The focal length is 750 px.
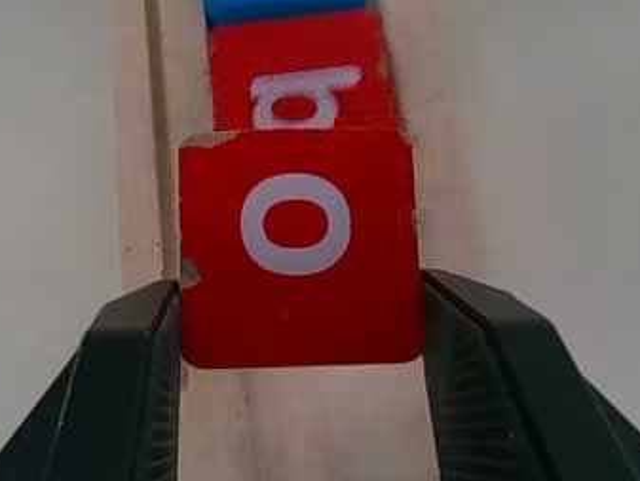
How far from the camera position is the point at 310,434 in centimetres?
12.2

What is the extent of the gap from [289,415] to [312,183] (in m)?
0.045

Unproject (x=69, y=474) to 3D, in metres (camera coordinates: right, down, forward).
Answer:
(-0.021, 0.019, 0.061)

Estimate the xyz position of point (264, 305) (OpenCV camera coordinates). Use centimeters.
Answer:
(-0.7, 0.8, 9.5)

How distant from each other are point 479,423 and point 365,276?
25 millimetres

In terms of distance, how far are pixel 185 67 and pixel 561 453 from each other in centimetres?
10.5

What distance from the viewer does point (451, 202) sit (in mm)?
143

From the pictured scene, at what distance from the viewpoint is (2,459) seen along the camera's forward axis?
0.214 feet

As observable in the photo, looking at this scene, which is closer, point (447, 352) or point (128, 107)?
point (447, 352)

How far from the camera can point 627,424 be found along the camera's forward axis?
0.071m

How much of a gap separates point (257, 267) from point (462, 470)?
34 millimetres

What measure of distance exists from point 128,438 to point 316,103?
0.078 metres

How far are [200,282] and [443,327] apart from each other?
3.1 cm

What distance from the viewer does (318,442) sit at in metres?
0.121

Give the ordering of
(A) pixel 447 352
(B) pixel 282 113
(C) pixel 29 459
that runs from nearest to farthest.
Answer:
(C) pixel 29 459
(A) pixel 447 352
(B) pixel 282 113

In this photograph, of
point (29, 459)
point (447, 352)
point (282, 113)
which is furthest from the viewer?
point (282, 113)

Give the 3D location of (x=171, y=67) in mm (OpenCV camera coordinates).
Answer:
(-29, -33, 143)

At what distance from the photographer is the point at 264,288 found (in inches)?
3.73

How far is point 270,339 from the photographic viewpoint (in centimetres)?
9.4

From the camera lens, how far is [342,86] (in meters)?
0.129

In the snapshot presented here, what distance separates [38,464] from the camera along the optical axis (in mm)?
63

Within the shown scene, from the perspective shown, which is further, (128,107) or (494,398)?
(128,107)
